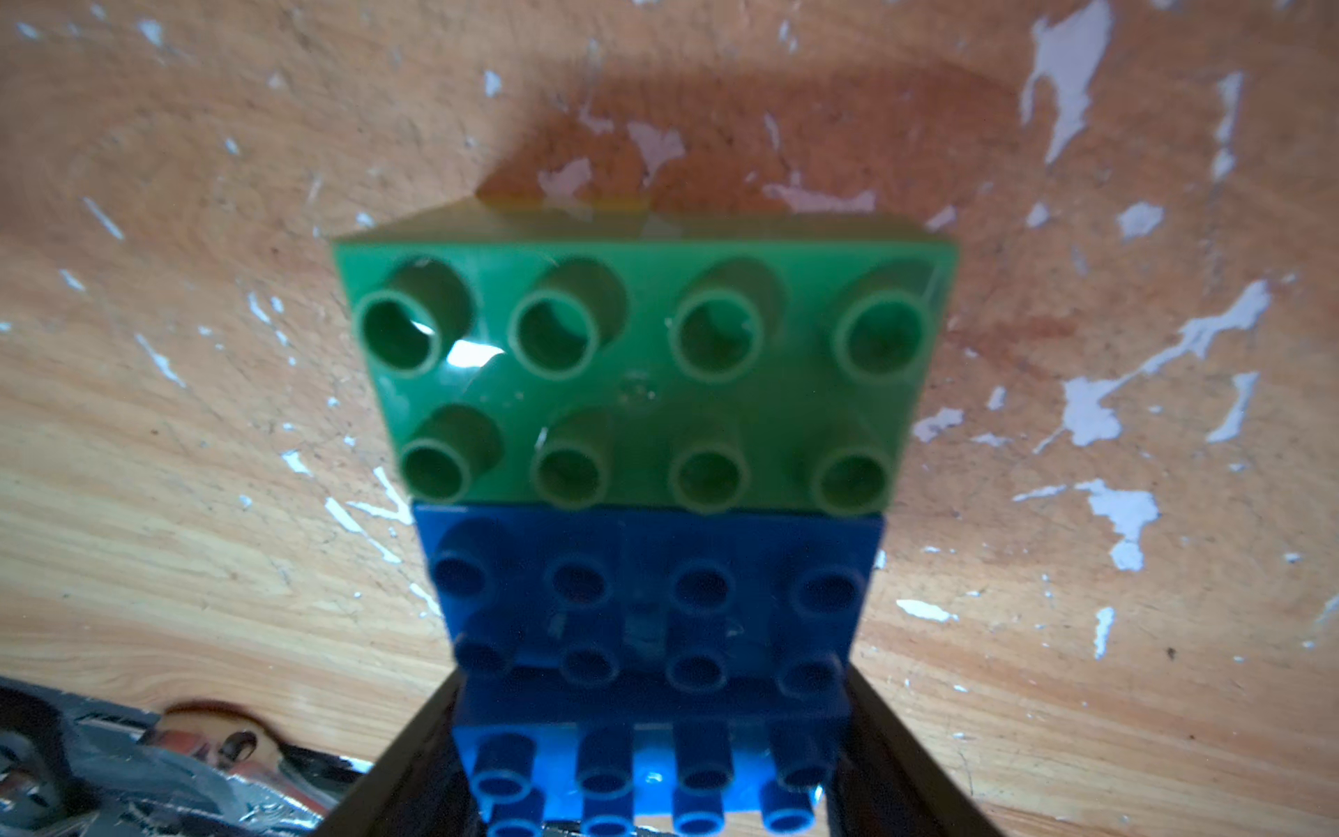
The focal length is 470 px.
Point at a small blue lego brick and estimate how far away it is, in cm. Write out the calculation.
Position in the image: (569, 751)
Edges: (459, 752), (837, 752)
Span in pixels = 837 - 459 = 378 px
True span ~ 5.9 cm
Depth = focal length * true span / span in pixels = 470 * 5.9 / 378 = 7.3 cm
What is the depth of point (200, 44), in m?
0.075
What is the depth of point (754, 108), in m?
0.075
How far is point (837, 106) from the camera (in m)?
0.074
